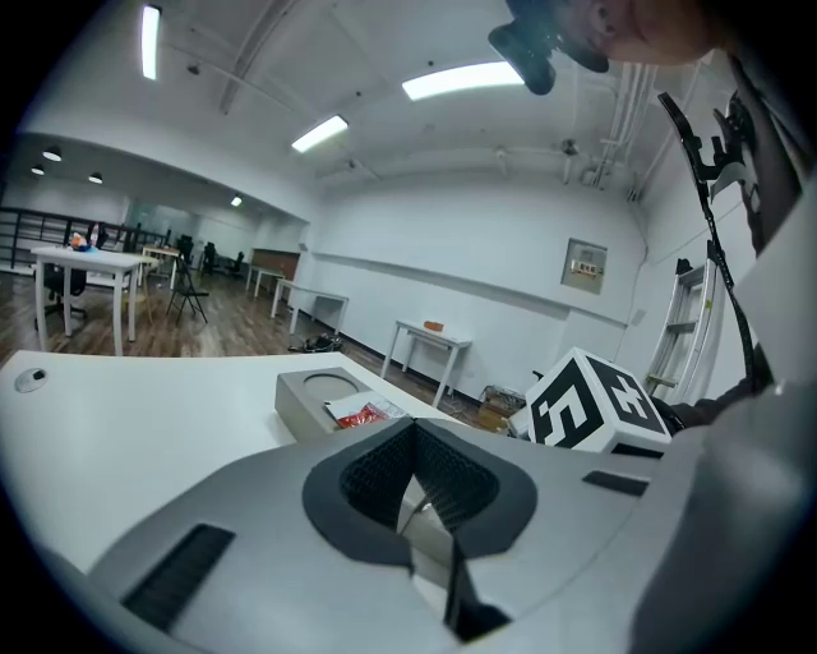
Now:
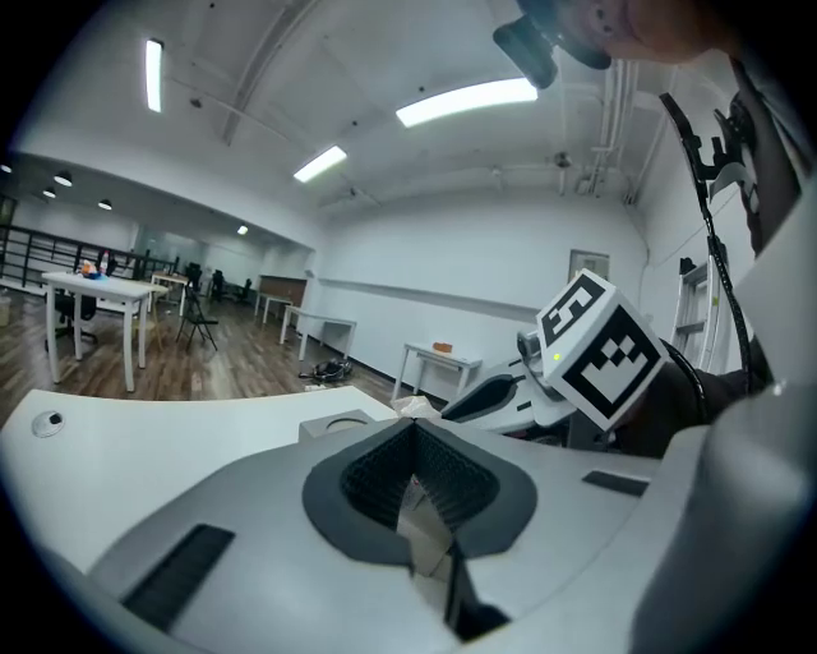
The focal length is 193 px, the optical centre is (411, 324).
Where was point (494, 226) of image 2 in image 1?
[494, 208]
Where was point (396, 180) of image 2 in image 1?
[397, 155]
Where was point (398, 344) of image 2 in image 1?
[390, 321]
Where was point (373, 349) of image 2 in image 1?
[364, 325]
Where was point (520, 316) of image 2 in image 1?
[512, 300]
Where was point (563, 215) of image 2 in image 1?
[565, 203]
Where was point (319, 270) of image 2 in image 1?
[313, 243]
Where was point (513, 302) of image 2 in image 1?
[507, 285]
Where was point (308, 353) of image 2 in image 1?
[299, 327]
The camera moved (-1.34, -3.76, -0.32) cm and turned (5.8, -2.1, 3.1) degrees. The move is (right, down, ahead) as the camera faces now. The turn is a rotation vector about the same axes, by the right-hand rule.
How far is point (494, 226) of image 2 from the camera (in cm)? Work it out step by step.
Same point in image 1: (494, 208)
Lens distortion: too large to triangulate
Estimated depth: about 221.9 cm
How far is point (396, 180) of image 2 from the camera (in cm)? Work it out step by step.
Same point in image 1: (397, 155)
Lens distortion: too large to triangulate
Estimated depth: about 265.0 cm
